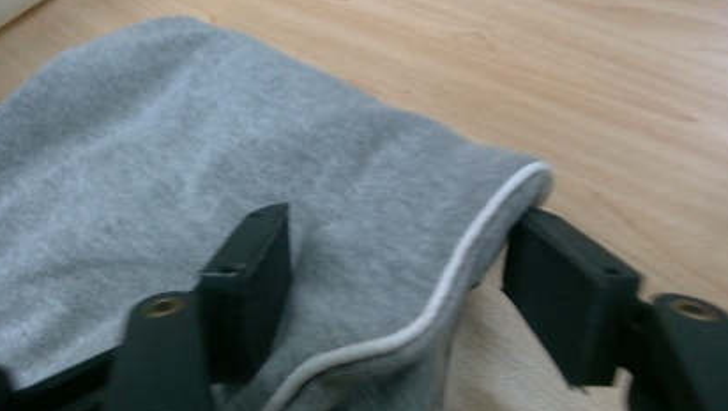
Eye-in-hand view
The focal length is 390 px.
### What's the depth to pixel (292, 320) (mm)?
87 mm.

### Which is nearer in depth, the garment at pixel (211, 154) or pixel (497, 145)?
The garment at pixel (211, 154).

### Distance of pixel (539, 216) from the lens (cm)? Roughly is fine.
9 cm.

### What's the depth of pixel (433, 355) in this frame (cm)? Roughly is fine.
9 cm.

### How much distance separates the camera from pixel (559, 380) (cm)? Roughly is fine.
12 cm.

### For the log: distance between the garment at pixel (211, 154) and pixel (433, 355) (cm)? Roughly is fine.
10 cm.

